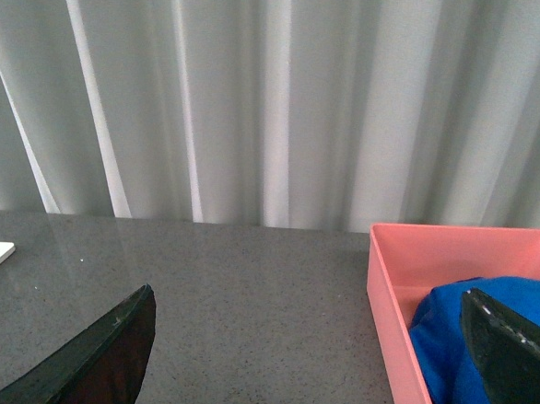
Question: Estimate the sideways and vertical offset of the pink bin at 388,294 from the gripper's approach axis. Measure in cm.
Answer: right: 11.1 centimeters; down: 18.8 centimeters

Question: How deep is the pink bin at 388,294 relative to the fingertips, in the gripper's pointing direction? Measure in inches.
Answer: approx. 8.2 inches

